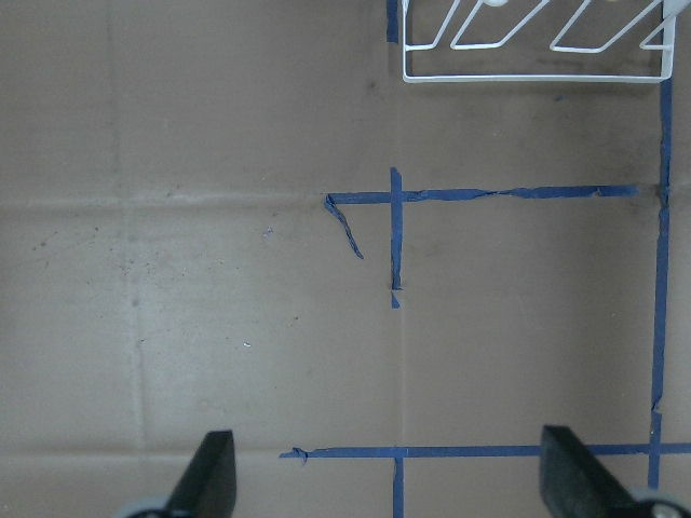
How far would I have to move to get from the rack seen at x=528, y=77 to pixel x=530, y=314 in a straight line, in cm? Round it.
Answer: 21 cm.
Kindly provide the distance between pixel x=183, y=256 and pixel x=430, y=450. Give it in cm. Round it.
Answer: 30 cm.
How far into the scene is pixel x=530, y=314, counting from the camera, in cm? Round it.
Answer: 46 cm.
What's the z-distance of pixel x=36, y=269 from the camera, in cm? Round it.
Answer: 47 cm.
